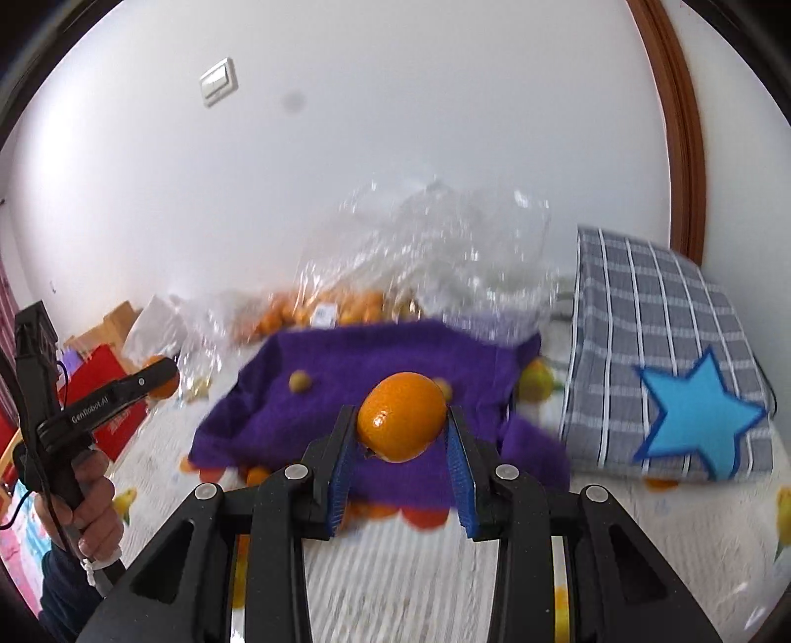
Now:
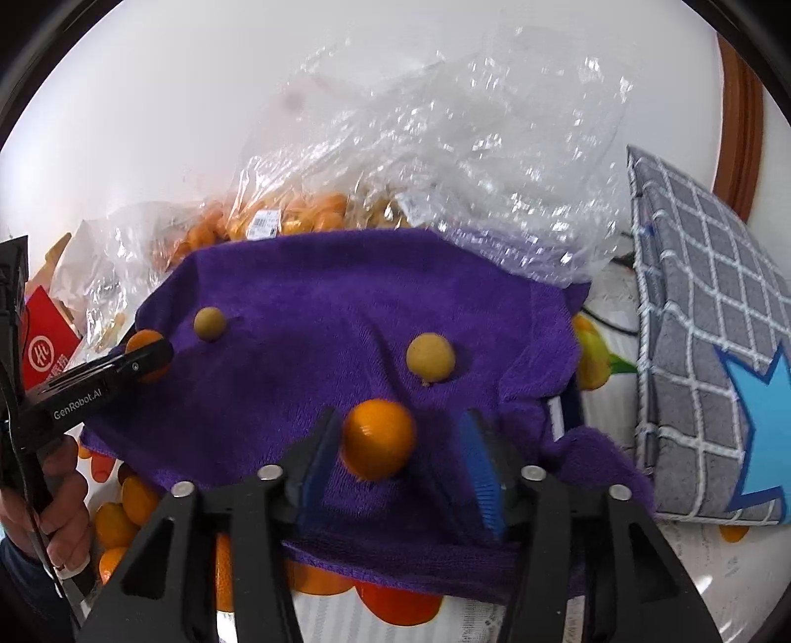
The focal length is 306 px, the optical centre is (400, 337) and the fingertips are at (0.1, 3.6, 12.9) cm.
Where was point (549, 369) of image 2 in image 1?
[501, 391]
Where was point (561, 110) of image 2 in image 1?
[510, 229]
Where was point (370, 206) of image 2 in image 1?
[399, 302]
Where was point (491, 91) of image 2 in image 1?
[468, 219]
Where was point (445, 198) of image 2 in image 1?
[446, 296]
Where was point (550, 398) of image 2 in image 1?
[503, 408]
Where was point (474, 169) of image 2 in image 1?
[463, 275]
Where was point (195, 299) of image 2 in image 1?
[281, 366]
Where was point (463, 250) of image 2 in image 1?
[456, 332]
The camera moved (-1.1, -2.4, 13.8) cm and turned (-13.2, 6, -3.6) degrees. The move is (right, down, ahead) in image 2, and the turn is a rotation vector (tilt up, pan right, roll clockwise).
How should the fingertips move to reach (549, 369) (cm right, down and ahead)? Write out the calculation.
Match in image 1: (501, 391)
Lens distortion: too large to triangulate
Depth by eye ≈ 12.9 cm
Right of the camera ≈ 6.9 cm
Down from the camera ≈ 1.5 cm
Offset = (right, down, depth) - fingertips = (6.9, 1.5, 12.9) - (0.1, 3.6, 12.9) = (6.8, -2.1, 0.0) cm
Is that point where the fingertips would close? no
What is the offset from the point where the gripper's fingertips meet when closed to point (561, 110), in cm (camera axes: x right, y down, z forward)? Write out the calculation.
Match in image 1: (510, 229)
Lens distortion: too large to triangulate
Depth by eye ≈ 13.7 cm
Right of the camera ≈ 10.5 cm
Down from the camera ≈ -14.8 cm
Offset = (right, down, depth) - fingertips = (10.5, -14.8, 13.7) - (0.1, 3.6, 12.9) = (10.4, -18.4, 0.8) cm
Is that point where the fingertips would close? no
